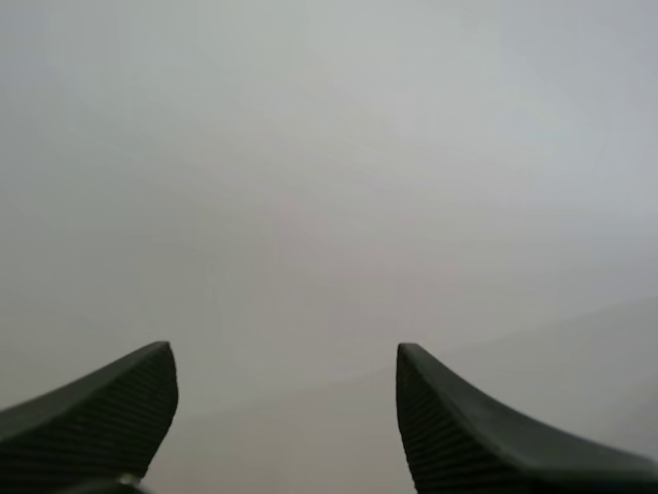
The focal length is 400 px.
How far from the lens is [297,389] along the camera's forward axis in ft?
1.34

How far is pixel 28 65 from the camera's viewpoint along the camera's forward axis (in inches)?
13.07

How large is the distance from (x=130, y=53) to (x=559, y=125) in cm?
35.6

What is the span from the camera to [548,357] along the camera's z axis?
0.38m

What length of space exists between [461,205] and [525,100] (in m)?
0.10

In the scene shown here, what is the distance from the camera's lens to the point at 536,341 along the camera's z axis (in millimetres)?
375

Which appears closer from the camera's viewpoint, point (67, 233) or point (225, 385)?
point (67, 233)

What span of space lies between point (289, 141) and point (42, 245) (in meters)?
0.26

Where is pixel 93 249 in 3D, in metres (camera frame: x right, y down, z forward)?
(-0.226, -0.001, 0.374)

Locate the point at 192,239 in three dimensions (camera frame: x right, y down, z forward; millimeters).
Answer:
(-128, -11, 368)

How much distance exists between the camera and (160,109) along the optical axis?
0.34 m

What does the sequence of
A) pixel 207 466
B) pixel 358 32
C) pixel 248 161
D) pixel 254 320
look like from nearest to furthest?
pixel 358 32, pixel 248 161, pixel 254 320, pixel 207 466

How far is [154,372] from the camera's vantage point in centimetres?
10.2

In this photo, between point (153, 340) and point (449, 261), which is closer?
point (449, 261)

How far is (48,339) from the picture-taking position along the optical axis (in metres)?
0.40

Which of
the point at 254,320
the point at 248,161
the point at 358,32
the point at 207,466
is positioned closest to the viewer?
the point at 358,32

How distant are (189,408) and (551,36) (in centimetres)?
47.3

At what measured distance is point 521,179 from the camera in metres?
0.33

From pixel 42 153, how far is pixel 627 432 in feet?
2.04

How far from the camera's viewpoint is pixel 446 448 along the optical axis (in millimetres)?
76

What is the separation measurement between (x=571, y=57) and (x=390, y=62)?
0.454ft

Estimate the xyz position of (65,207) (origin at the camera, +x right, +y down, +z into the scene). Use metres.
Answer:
(-0.246, -0.040, 0.364)
